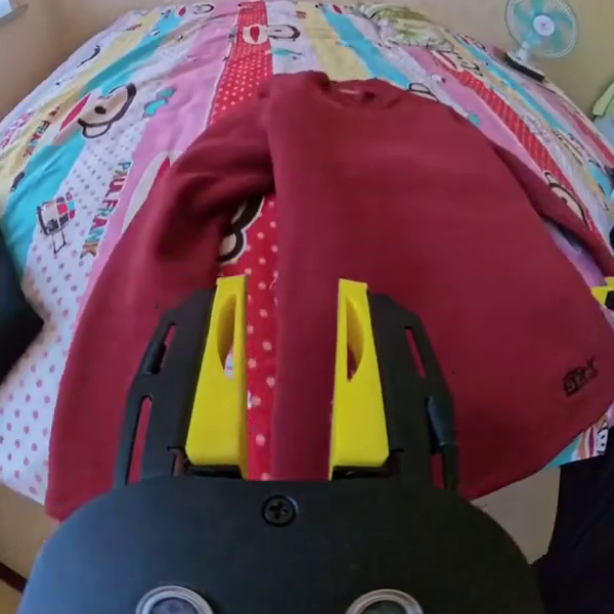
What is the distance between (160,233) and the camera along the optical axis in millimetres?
260

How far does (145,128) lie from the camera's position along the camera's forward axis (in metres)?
0.393

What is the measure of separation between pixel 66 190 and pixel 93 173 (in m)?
0.051

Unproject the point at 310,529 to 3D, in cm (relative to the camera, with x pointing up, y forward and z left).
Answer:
(-4.2, 4.6, -0.1)

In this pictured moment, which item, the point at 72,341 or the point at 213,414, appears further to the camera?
the point at 72,341

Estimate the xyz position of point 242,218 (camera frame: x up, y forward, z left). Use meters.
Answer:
(0.102, 0.319, 0.075)

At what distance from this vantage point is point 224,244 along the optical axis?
30.3 centimetres

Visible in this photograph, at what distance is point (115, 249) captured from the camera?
0.267m

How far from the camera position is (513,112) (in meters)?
0.589

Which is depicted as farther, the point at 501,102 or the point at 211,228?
the point at 501,102

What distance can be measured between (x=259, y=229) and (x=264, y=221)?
0.013 metres

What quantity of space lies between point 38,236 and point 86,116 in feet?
1.006

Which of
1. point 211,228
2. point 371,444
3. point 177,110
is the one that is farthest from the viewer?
point 177,110

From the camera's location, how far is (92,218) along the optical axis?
30.3cm

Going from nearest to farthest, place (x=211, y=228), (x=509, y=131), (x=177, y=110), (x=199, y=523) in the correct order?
(x=199, y=523) < (x=211, y=228) < (x=177, y=110) < (x=509, y=131)

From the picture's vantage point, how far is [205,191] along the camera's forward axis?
0.297 m

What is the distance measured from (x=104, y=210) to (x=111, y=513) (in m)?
0.392

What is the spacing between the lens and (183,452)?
0.063 meters

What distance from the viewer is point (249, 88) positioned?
17.61 inches

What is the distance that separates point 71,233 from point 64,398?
8.62 inches

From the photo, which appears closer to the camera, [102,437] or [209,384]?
[209,384]

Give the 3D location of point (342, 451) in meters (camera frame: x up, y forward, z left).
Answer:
(-0.036, 0.066, -0.009)

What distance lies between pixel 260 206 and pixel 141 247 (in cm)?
14.5
